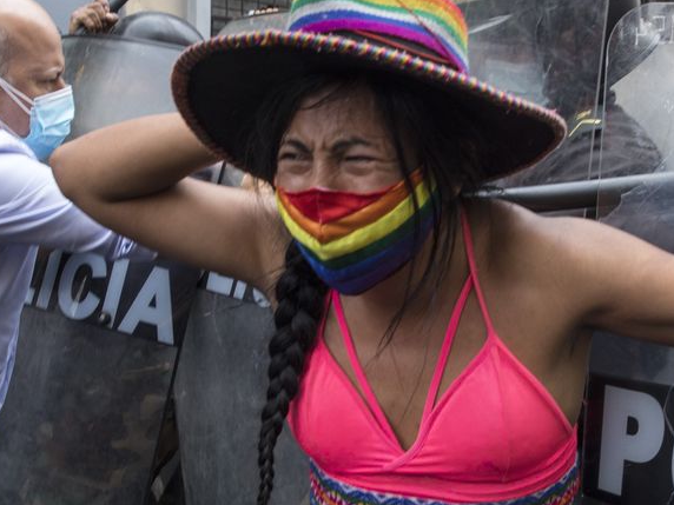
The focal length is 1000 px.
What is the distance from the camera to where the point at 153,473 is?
255 centimetres

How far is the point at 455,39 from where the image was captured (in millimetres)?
1314

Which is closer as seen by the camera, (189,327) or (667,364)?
(667,364)

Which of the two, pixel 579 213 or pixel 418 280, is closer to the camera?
pixel 418 280

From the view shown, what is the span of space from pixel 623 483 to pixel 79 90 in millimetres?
1782

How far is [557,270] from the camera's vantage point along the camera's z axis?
130cm

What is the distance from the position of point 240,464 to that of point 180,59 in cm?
107

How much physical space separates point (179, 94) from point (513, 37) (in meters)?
1.20

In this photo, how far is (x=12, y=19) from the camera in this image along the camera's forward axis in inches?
88.5

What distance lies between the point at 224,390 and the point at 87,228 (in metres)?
0.46

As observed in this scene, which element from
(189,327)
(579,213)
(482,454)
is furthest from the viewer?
(189,327)

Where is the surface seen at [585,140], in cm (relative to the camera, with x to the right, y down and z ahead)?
(53, -24, 213)

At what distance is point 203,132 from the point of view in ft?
4.99

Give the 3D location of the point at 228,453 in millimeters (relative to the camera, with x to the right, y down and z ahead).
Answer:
(-241, 447, 2198)

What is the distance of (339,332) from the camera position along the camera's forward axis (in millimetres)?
1441

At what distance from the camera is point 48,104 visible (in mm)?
2311

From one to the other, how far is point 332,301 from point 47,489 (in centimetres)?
129

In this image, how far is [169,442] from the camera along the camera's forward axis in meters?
2.73

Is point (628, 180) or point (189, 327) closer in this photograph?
point (628, 180)

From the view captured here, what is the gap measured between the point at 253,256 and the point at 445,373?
1.45 ft

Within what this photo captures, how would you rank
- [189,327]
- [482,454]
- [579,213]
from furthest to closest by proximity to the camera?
[189,327], [579,213], [482,454]

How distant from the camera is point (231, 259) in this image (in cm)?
164

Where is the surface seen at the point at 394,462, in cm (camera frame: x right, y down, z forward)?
(8, 28, 131)
